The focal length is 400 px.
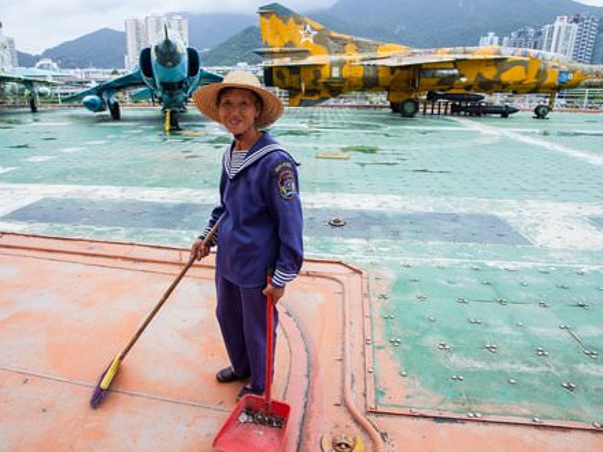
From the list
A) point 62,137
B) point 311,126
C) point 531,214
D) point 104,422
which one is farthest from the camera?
point 311,126

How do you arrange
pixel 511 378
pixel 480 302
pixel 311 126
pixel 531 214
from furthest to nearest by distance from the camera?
1. pixel 311 126
2. pixel 531 214
3. pixel 480 302
4. pixel 511 378

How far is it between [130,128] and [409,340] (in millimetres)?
14367

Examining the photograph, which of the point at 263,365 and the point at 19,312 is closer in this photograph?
the point at 263,365

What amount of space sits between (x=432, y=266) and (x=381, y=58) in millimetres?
16978

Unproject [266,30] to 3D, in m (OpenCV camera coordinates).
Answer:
(-1.85, -10.20, 20.29)

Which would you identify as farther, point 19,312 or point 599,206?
point 599,206

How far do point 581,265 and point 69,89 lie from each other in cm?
4780

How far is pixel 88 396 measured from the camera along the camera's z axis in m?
2.11

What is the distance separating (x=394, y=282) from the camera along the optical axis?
3573 mm

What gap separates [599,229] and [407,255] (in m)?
2.55

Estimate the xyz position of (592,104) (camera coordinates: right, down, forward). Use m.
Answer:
(18.15, -7.68, 26.57)

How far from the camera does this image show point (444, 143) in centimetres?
1138

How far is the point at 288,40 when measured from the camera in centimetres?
2005

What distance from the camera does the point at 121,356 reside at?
2.23 metres

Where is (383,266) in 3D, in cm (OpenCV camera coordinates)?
(76, 38, 388)

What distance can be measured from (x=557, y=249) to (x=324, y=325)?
9.55ft

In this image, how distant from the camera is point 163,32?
11.4m

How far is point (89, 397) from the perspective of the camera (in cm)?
210

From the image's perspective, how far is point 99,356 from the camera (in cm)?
241

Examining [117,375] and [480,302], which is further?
[480,302]

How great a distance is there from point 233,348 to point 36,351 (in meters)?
1.30

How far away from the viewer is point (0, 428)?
187 centimetres
